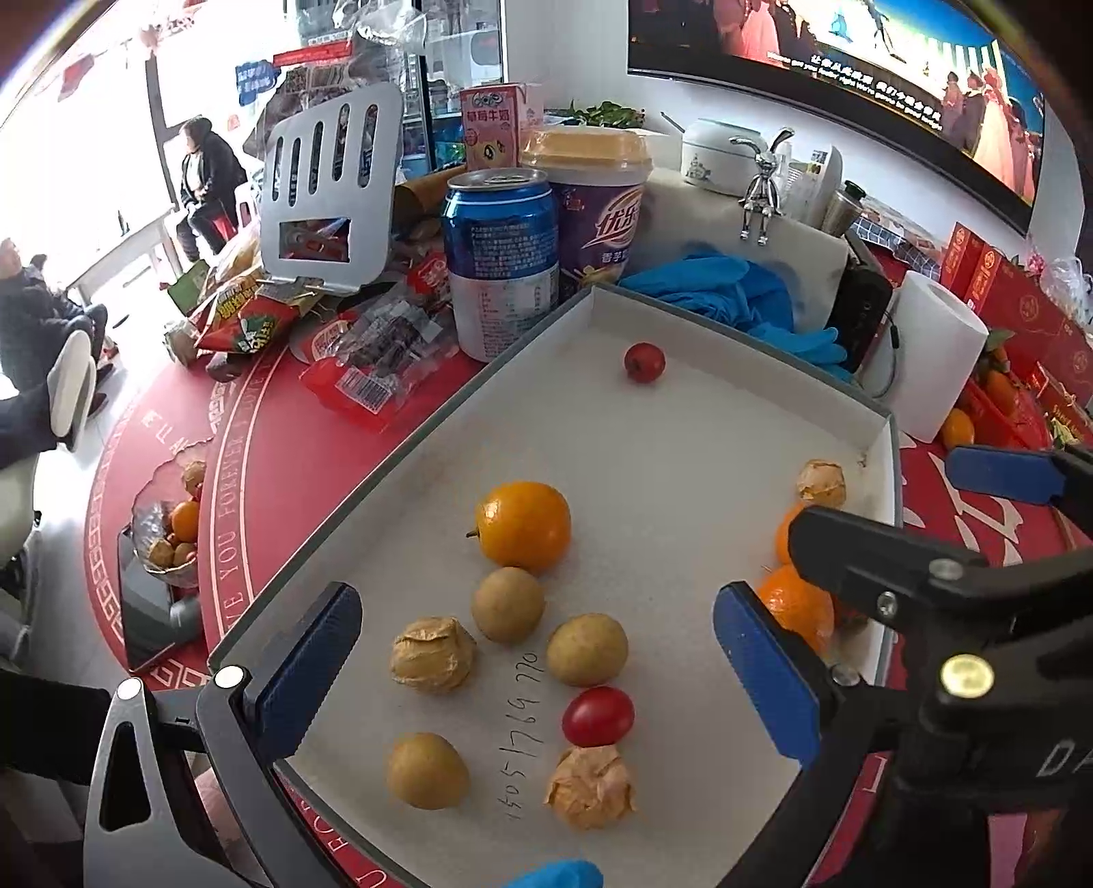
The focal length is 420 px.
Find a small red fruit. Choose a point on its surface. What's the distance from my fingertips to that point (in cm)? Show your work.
Where the fingertips would meet: pixel (535, 575), depth ≈ 13.1 cm
Small red fruit: pixel (644, 361), depth ≈ 21.9 cm
Forward = object depth - fingertip depth = 21.9 - 13.1 = 8.8 cm
Right of the fingertips ≈ 5.9 cm
Down from the fingertips ≈ -9.2 cm
Total distance = √(forward² + right² + down²) = √(8.8² + 5.9² + (-9.2)²) = 14.0 cm
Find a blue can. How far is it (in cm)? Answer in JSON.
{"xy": [503, 260], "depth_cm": 19.0}
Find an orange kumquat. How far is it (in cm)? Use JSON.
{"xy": [523, 526], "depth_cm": 14.3}
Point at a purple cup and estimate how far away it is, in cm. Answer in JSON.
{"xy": [595, 199], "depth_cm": 19.6}
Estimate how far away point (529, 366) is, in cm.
21.5
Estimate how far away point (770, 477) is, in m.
0.188
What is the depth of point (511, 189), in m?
0.168
